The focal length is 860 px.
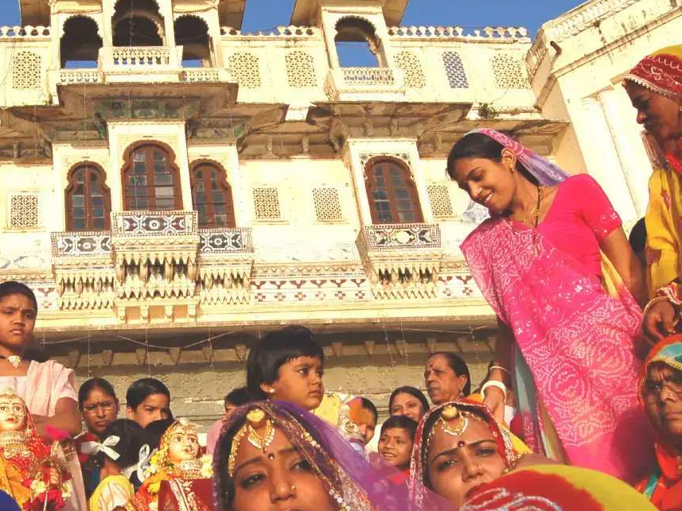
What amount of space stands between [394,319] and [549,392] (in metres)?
9.06

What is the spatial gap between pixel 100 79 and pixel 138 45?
2136mm

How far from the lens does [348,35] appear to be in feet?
59.7

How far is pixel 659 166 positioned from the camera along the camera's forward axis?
4.18 metres

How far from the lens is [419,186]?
635 inches

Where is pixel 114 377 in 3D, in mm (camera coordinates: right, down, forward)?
(-3173, 1720, 11784)

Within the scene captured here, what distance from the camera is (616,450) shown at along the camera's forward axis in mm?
3361

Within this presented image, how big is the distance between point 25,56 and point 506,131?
30.5ft

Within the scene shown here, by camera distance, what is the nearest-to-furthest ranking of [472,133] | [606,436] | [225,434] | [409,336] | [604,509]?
[604,509]
[225,434]
[606,436]
[472,133]
[409,336]

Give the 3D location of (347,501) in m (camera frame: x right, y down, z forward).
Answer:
(0.02, 0.65, 2.26)

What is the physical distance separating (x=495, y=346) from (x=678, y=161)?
1.19m

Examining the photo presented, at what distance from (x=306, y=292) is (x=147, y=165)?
3597 mm

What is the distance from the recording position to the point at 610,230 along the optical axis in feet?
12.6

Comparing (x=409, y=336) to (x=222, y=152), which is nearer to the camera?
(x=409, y=336)

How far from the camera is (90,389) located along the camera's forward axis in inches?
220

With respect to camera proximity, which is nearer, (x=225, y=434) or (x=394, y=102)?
(x=225, y=434)

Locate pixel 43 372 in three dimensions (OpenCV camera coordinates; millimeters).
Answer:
(-1537, 603, 4293)

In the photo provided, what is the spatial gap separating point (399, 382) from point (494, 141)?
892 cm

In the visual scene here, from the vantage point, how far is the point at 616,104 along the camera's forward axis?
17.2 metres

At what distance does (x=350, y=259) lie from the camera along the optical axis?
1549cm

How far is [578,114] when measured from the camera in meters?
17.2

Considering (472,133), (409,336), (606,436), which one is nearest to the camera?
(606,436)

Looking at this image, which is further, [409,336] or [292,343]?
[409,336]
